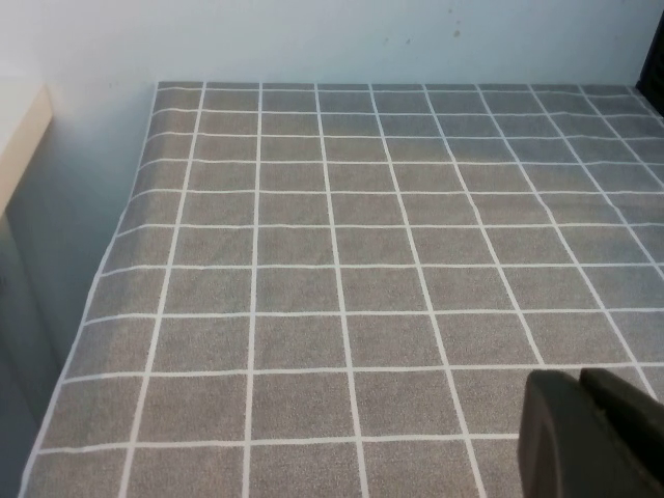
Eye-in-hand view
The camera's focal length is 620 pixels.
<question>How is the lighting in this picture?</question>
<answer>Soft and fairly even</answer>
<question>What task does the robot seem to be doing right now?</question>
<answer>No clear task is visible</answer>
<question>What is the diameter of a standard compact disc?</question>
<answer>120 mm (12 cm)</answer>
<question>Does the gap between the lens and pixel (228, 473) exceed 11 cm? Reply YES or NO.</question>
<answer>YES</answer>
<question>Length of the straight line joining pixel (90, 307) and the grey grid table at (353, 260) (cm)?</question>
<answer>14.9 cm</answer>
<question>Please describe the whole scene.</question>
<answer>A grey surface marked with a grid of white lines fills most of the view, and nothing is resting on the part that can be seen. A pale wall or panel is behind it, and there are light-coloured surfaces on the left. A dark shape, probably part of the gripper, sticks into the bottom right corner.</answer>
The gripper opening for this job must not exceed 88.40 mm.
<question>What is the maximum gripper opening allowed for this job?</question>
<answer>88.40 mm</answer>
